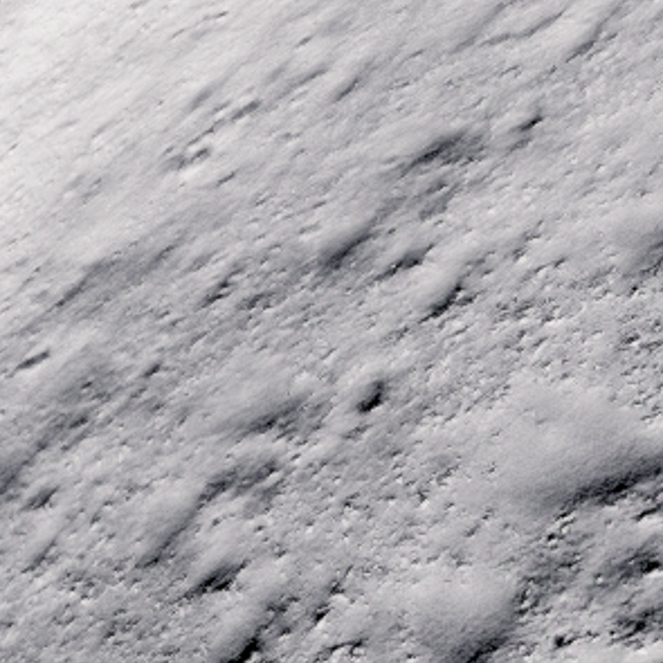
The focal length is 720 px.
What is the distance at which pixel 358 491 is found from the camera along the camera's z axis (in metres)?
6.55

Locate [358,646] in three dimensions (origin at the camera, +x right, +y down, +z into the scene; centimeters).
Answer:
(20, 247, 534)

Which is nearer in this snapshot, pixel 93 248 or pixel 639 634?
pixel 639 634

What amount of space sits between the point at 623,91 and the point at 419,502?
5377 mm

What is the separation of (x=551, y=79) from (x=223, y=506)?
21.2ft

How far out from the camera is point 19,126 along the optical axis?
20.5 meters

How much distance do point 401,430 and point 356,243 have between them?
11.1 ft

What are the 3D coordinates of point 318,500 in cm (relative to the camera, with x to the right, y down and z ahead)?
(-12, 163, 680)

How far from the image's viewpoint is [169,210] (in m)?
13.5

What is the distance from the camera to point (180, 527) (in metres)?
7.83

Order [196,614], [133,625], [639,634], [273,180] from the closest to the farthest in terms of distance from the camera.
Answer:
1. [639,634]
2. [196,614]
3. [133,625]
4. [273,180]

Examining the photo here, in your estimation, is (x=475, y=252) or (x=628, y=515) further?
(x=475, y=252)

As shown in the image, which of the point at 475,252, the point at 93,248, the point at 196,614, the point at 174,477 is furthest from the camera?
the point at 93,248

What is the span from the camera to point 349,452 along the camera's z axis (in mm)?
7005

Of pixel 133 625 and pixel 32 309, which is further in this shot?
pixel 32 309

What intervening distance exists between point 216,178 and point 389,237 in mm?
4965

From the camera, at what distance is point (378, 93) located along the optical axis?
38.4ft

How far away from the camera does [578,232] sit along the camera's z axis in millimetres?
7218

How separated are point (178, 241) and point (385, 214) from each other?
4.30 meters

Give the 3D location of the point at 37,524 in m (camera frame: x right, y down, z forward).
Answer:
(-3.79, 2.57, 9.61)

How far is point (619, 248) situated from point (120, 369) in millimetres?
7216

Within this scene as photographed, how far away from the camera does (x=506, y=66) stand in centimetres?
1011

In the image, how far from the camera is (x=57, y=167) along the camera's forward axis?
17826 mm
